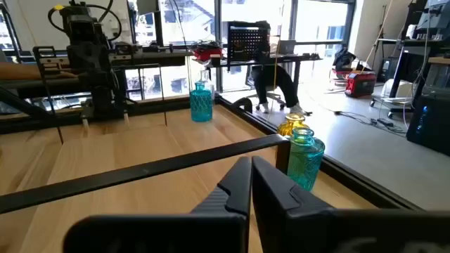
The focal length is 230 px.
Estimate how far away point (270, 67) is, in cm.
319.7
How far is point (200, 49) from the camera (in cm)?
278.9
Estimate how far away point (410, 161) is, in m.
2.09
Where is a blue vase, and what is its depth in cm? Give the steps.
Position in the image: (200, 94)
Opposite edges: (189, 97), (210, 96)
Size in pixels = √((210 - 189)² + (97 - 96)²) = 21 px
Real size ≈ 6.1 cm
Depth = focal length × real size / size in pixels = 230 × 6.1 / 21 = 66.8 cm
